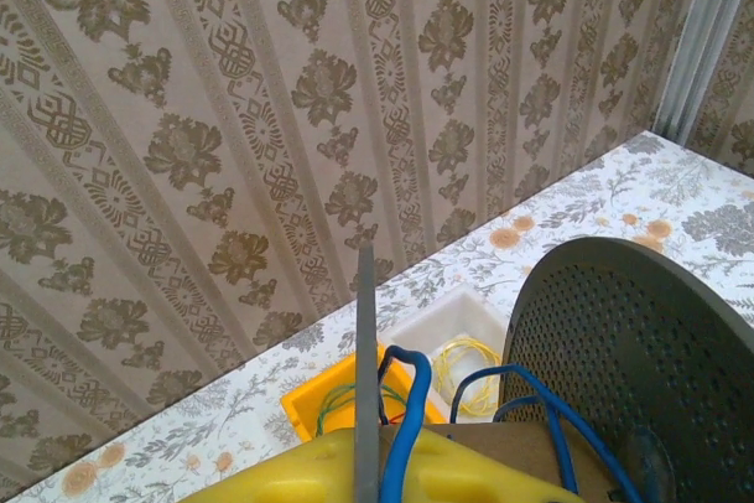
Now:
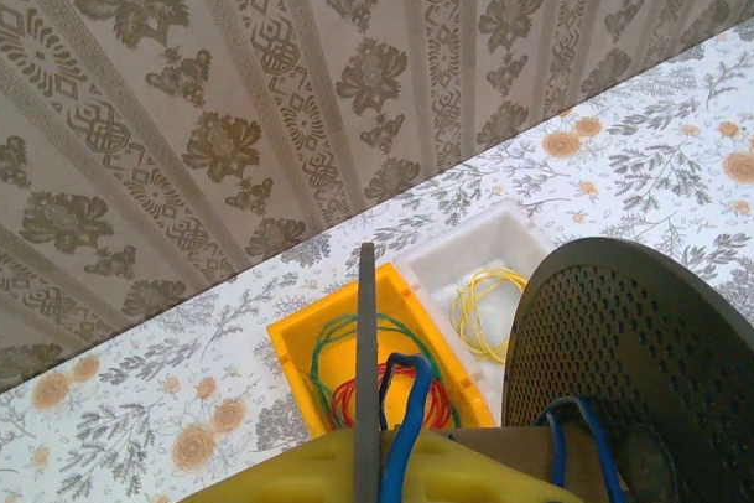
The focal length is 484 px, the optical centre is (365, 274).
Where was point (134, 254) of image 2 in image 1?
[162, 348]
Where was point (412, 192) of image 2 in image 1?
[389, 284]
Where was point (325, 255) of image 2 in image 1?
[319, 341]
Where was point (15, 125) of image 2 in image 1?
[90, 249]
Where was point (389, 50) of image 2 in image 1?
[363, 178]
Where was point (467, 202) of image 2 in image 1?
[434, 289]
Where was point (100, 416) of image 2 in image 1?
[128, 497]
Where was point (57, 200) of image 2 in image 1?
[110, 304]
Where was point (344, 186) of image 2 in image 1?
[333, 282]
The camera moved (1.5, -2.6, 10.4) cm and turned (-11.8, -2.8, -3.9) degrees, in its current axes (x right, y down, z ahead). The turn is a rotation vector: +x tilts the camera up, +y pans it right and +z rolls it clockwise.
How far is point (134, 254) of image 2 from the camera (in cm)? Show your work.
In image 1: (162, 348)
Lens distortion: small
Without the rotation = (162, 348) rotated by (11.8, 2.8, 3.9) degrees = (190, 235)
Disparity in x = 190 - 134 = 56 px
Pixels from centre = 190 - 365 = -175 px
Depth = (focal length * move right - pixels from centre * move ahead) / disparity = (484 * 1.5 - (-175) * 10.4) / 56 = (726 - (-1820)) / 56 = 2546 / 56 = 45.5 cm
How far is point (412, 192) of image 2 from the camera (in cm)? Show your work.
In image 1: (389, 284)
Lens distortion: small
Without the rotation = (389, 284) rotated by (11.8, 2.8, 3.9) degrees = (416, 186)
Disparity in y = 186 - 192 = -6 px, too small to triangulate
Depth by eye ≈ 54.9 cm
